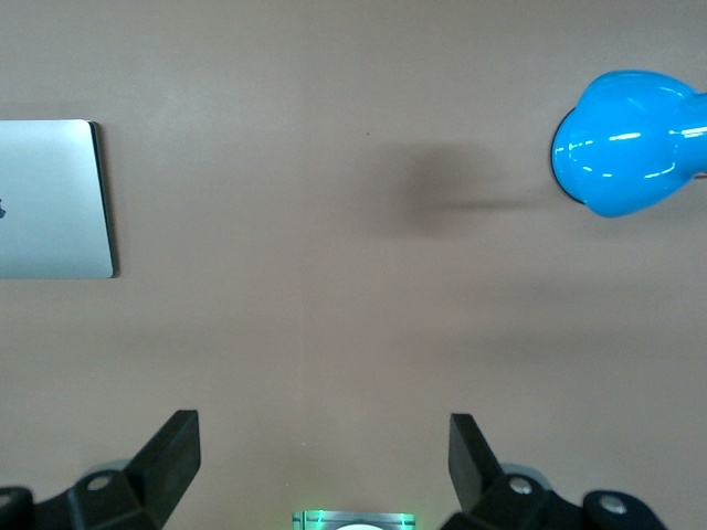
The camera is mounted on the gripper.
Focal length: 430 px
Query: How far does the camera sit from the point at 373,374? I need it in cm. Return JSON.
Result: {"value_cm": 62.8}
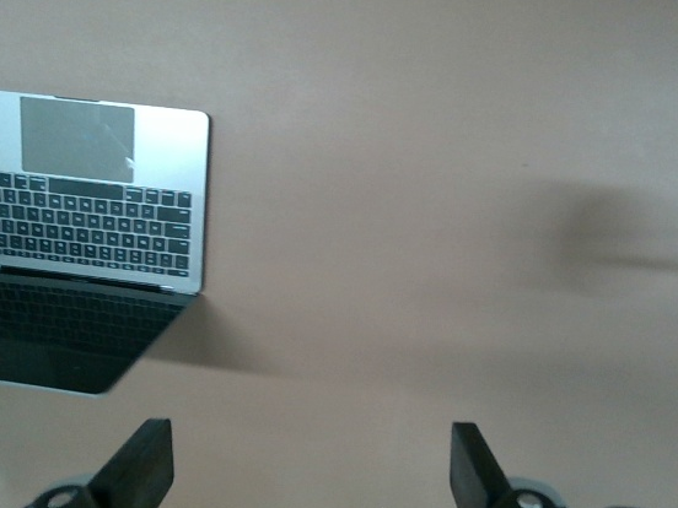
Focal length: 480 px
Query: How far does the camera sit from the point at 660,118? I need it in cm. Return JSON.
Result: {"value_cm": 49.9}
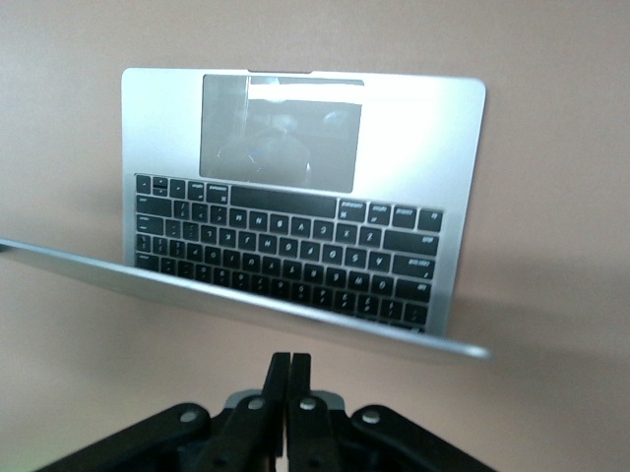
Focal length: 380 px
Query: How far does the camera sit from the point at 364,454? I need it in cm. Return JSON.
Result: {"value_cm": 10.6}
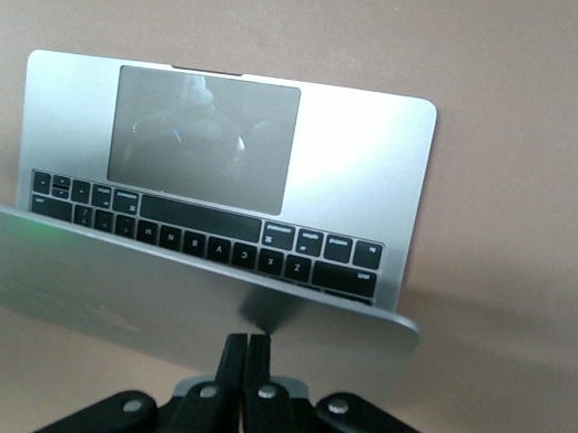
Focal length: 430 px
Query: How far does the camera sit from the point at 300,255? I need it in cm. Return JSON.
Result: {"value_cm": 28.8}
